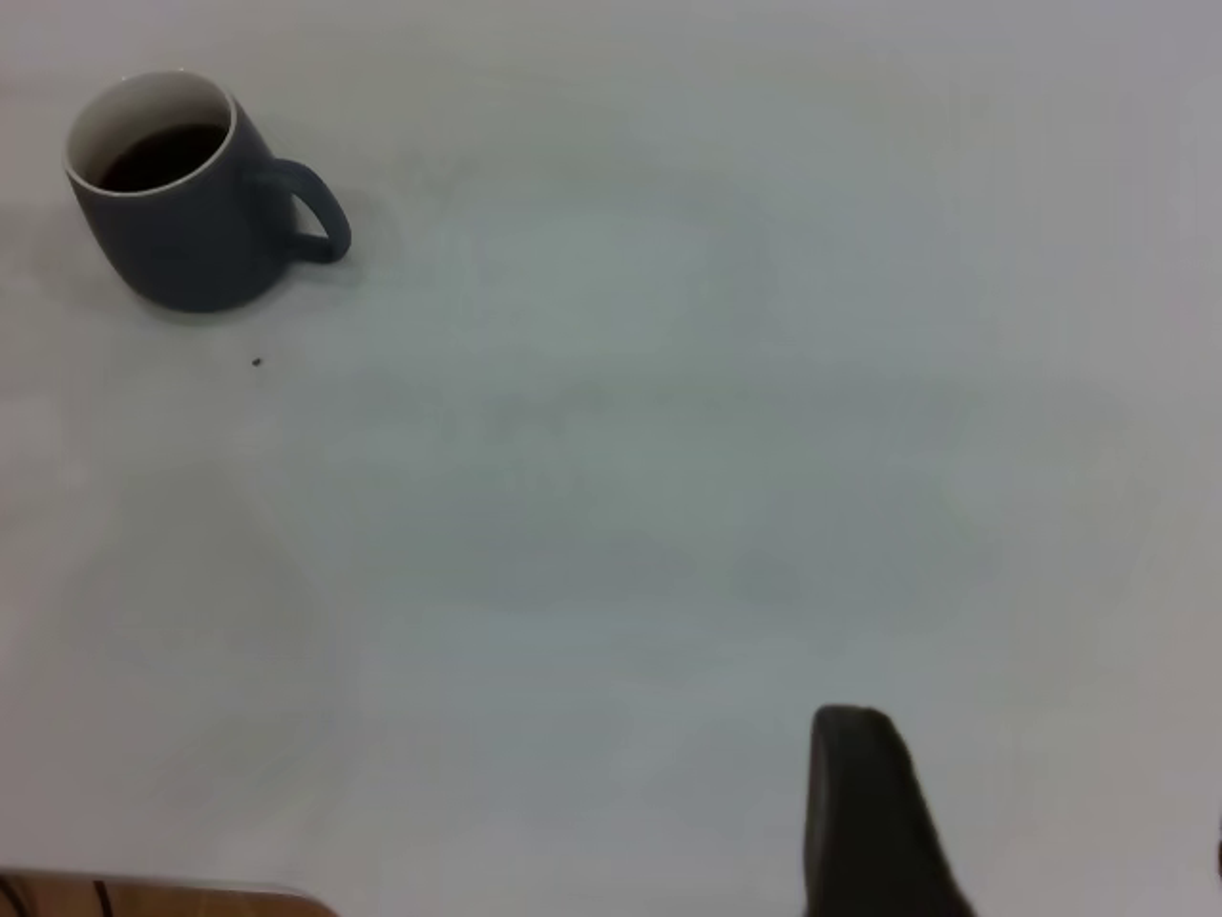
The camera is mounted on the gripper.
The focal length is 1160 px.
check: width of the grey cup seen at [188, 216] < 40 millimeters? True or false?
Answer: false
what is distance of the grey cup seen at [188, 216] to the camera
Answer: roughly 53.5 centimeters
